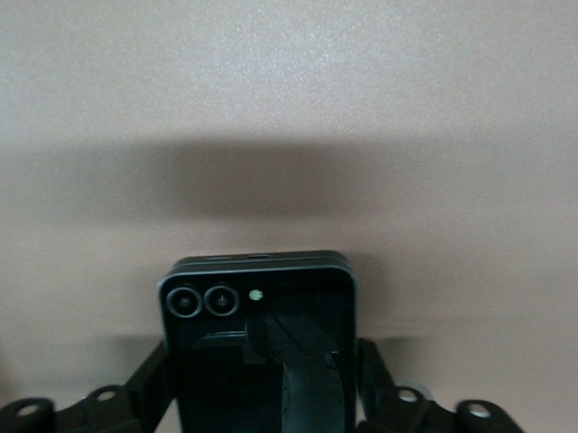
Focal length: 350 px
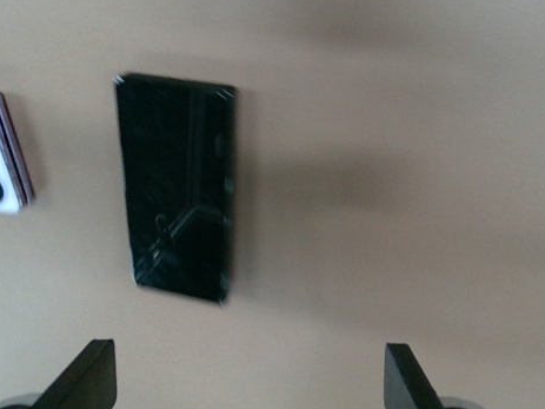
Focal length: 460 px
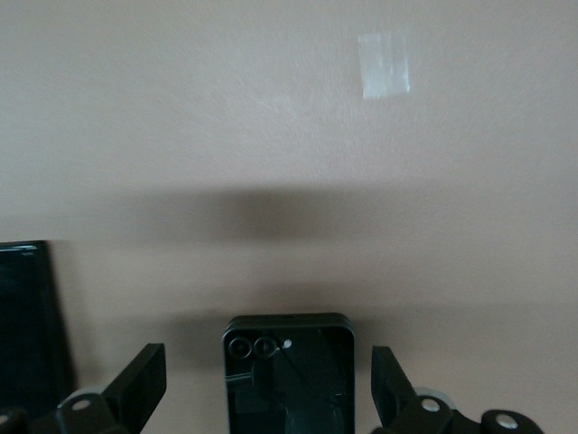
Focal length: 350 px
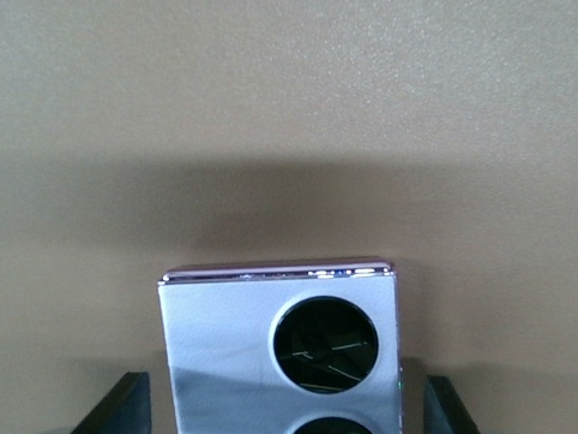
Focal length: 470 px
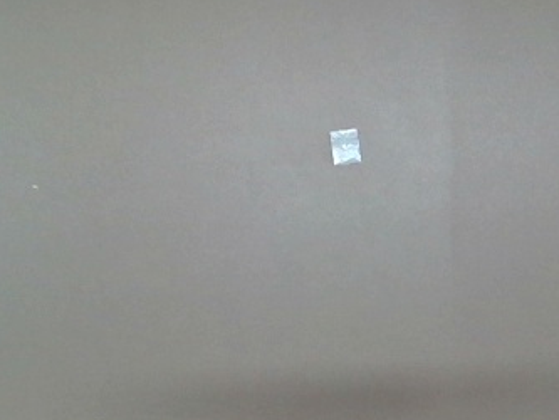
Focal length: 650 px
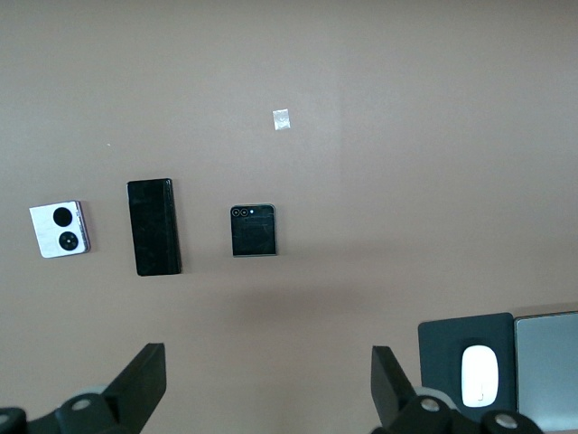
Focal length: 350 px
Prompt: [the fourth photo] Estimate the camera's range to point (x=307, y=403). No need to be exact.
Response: It's about 0.15 m away.

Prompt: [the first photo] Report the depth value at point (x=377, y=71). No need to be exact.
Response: That's 0.12 m.

